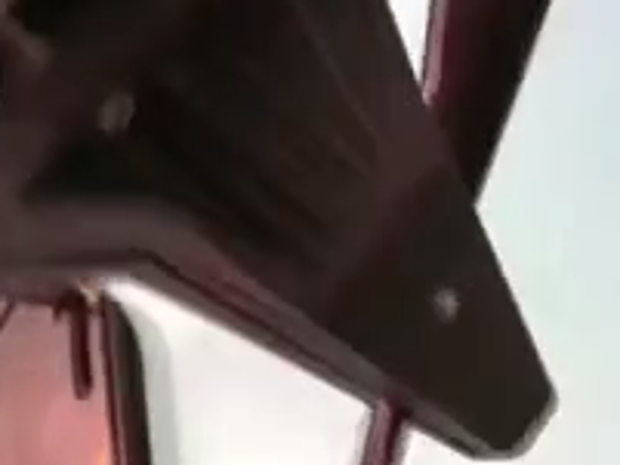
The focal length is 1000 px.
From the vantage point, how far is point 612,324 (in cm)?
28.3

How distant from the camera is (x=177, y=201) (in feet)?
0.372

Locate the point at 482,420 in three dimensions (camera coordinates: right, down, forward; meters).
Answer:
(0.022, 0.025, 0.132)

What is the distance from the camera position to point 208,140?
0.378 ft

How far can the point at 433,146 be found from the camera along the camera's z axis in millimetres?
129

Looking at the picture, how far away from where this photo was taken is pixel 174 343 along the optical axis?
19.94 inches

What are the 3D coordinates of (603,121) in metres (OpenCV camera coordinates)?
(0.082, -0.030, 0.301)

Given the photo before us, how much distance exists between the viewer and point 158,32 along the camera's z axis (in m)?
0.113

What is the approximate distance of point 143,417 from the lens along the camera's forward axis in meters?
0.524

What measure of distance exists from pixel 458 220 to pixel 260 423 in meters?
0.306

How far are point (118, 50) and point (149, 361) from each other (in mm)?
432

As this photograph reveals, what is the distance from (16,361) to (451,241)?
353.3 cm

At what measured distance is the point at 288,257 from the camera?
0.392 feet

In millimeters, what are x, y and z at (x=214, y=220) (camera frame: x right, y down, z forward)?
(-11, -1, 115)

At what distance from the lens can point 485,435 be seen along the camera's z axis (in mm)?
133
